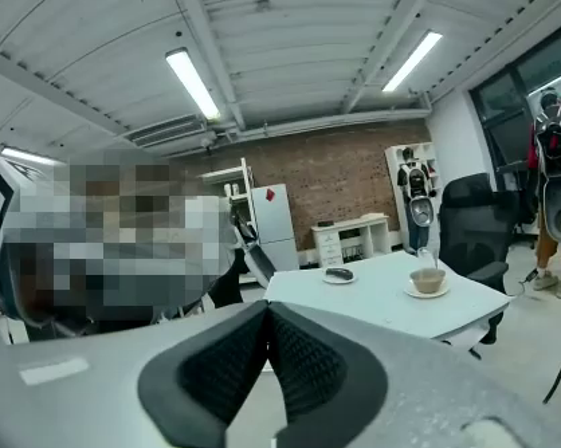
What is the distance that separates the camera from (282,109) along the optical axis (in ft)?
10.431

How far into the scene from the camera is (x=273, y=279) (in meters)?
1.021

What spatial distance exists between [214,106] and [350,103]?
225.0 centimetres

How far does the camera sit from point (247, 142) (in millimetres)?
3513

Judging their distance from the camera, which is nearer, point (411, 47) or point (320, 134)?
point (411, 47)

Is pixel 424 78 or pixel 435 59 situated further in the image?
pixel 424 78

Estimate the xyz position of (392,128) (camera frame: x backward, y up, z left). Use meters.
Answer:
(-3.507, 1.860, -2.264)

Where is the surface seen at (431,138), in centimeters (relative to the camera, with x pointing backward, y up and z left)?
(-344.8, 167.8, -315.2)

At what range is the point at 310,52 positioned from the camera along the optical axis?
1907mm

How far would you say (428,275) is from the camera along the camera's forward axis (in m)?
0.554

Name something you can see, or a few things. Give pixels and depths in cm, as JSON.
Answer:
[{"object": "plate", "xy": [332, 279], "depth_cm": 86.1}]

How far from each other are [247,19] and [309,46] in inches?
31.77

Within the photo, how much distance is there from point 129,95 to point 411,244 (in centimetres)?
466.5

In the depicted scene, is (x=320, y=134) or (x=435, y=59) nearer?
(x=435, y=59)

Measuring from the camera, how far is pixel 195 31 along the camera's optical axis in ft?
3.793

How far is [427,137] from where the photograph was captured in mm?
3499

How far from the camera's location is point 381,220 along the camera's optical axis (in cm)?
296.8

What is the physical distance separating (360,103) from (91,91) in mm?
4215
